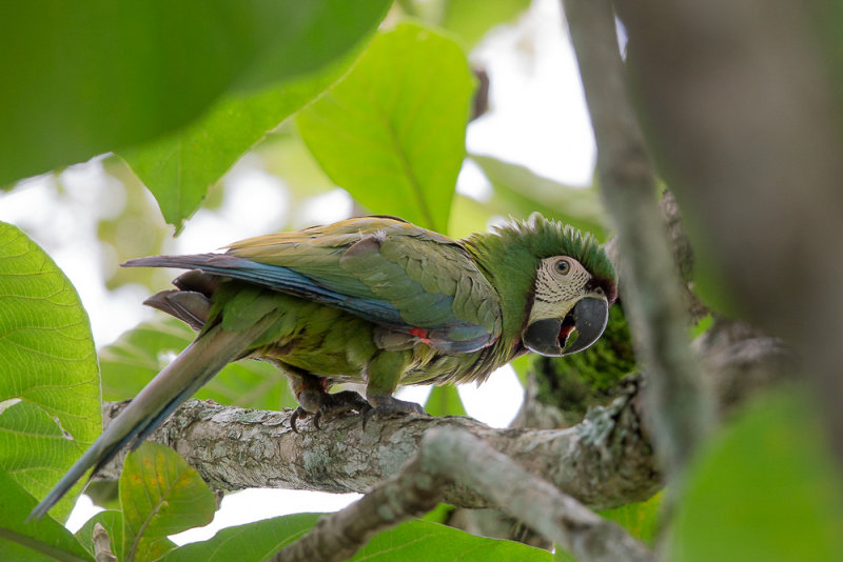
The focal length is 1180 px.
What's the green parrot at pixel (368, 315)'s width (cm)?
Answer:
roughly 12.4 centimetres
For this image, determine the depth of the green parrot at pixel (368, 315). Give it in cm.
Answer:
roughly 73.9 centimetres
